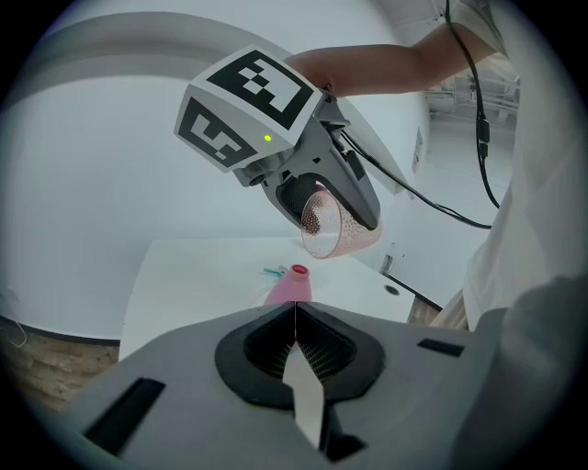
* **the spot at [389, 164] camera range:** 102.4 centimeters
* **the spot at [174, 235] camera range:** 43.2 centimeters
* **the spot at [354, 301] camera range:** 35.6 centimeters
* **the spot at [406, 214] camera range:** 185.3 centimeters
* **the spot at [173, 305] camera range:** 20.2 centimeters
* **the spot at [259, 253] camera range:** 48.7 centimeters
